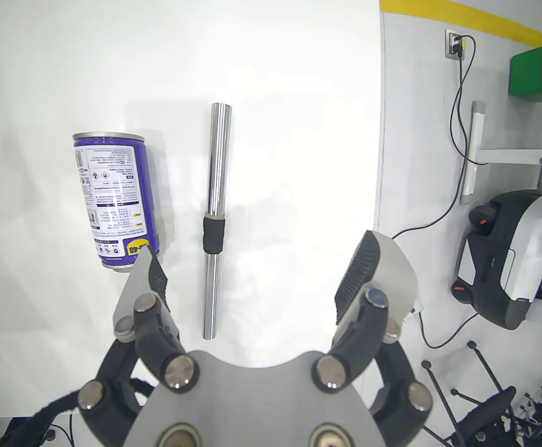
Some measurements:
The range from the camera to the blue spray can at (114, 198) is 0.135 m.
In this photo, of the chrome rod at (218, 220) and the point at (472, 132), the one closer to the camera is the chrome rod at (218, 220).
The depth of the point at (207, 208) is 0.183 m.
